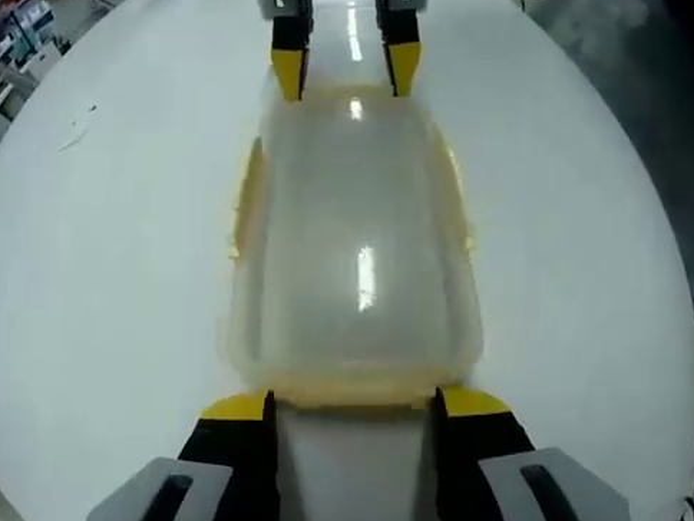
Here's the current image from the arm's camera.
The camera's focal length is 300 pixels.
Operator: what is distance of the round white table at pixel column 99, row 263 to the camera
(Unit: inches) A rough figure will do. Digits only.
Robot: 6
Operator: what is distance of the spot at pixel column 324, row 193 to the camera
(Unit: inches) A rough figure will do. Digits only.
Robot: 6
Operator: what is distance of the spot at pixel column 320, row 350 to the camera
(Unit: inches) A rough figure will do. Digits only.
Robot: 5
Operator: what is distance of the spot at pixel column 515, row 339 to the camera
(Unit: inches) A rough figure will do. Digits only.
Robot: 5
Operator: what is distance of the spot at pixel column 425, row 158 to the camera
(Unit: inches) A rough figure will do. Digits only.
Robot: 6
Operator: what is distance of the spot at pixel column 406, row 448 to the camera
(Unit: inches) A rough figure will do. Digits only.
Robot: 5
